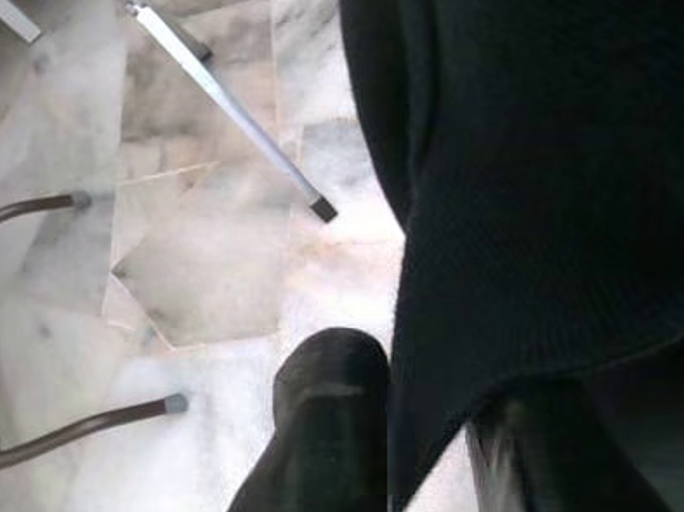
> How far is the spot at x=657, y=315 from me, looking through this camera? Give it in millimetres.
It's 69 millimetres away.
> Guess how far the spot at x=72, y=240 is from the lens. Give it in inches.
Estimated at 46.5 inches.
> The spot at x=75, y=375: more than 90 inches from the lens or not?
Nope
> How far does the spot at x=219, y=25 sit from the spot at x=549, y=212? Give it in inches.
Around 50.7 inches.
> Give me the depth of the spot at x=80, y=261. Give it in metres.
It's about 1.146 metres away.
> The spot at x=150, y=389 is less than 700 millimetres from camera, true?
Nope
